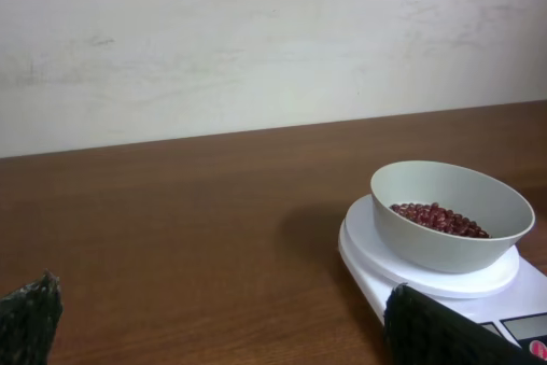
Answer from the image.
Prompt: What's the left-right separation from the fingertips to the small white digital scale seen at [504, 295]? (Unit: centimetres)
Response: 22.2 cm right

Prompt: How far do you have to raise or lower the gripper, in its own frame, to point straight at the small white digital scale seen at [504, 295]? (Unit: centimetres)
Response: 13.5 cm down

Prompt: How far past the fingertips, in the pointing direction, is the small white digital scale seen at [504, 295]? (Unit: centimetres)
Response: 13.8 cm

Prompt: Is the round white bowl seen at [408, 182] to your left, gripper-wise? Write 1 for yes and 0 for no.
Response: 0

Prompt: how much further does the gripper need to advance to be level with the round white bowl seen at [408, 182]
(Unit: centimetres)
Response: 24.0 cm

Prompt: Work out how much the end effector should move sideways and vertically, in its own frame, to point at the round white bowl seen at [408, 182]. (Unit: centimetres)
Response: 18.0 cm right, 8.4 cm down

